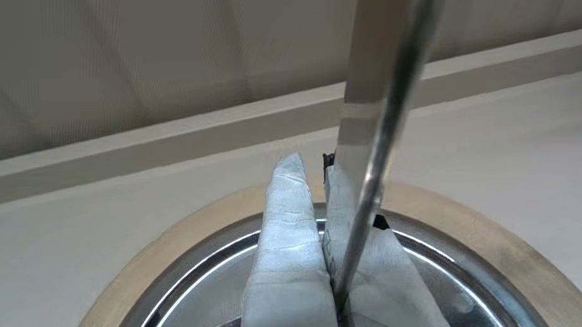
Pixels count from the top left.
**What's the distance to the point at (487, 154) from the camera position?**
29.2 centimeters

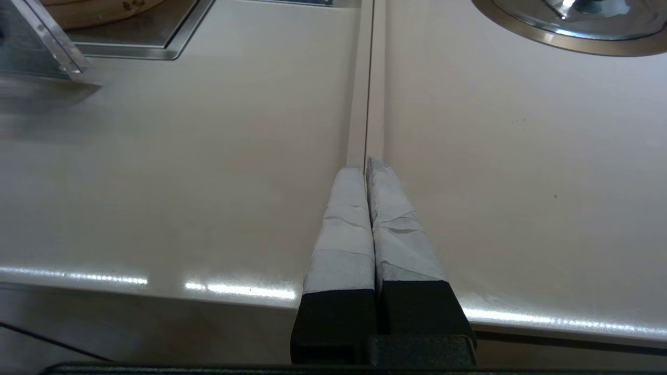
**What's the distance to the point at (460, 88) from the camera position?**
34.8 centimeters

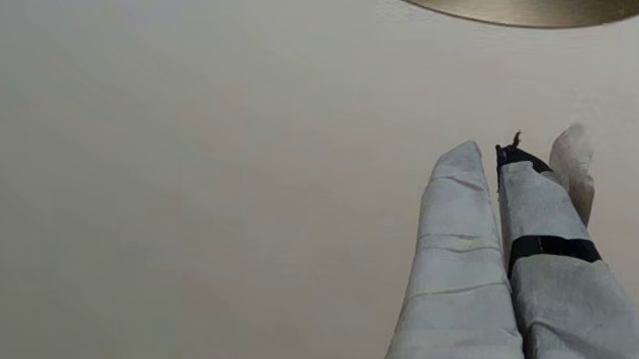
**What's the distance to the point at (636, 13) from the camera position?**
43.9 centimeters

